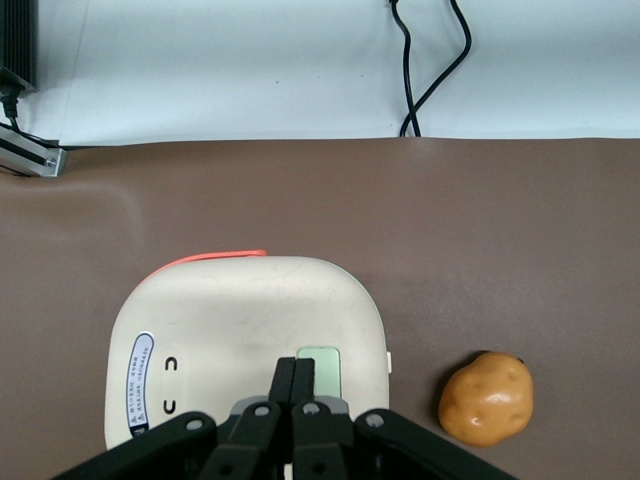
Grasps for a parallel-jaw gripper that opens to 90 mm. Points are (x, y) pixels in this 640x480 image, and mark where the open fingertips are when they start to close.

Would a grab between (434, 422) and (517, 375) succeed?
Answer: No

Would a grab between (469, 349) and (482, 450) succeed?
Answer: Yes

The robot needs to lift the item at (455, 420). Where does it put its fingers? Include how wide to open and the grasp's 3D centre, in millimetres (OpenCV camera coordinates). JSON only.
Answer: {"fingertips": [[439, 372], [534, 420]], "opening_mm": 90, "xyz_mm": [148, 143, 352]}

